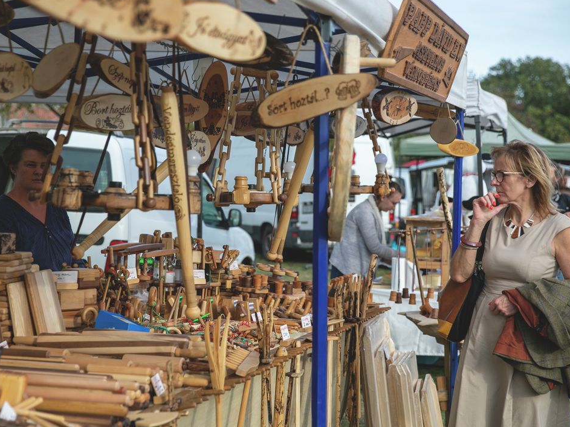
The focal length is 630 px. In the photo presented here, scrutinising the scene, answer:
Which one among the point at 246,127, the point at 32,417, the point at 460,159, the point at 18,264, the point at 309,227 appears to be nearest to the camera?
the point at 32,417

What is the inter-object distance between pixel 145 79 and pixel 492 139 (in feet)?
39.1

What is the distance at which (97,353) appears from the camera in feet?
7.31

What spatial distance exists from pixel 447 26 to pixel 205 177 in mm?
4941

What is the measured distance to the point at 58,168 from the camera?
6.84 ft

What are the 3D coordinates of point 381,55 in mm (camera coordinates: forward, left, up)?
(2821, -426, 698)

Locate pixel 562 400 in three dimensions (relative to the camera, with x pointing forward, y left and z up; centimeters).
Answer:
(288, -124, -84)

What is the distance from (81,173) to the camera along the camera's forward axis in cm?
195

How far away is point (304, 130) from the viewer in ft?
13.2

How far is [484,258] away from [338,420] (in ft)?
4.46

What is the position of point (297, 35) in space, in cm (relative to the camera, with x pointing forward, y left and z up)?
(313, -6, 88)

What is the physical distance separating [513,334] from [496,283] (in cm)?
27

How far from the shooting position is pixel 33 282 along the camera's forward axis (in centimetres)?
241

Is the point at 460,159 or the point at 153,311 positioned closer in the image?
the point at 153,311

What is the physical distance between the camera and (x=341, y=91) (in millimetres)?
2078

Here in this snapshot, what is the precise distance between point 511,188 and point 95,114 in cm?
187

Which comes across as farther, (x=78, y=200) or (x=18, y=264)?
(x=18, y=264)

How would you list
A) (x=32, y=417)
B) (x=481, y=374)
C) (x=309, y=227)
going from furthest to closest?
(x=309, y=227) > (x=481, y=374) > (x=32, y=417)

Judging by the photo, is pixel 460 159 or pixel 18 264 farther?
pixel 460 159

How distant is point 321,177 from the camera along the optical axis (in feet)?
8.17

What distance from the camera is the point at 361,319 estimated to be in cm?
372

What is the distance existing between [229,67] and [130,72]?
7.39 feet

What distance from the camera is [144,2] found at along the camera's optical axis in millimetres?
1346
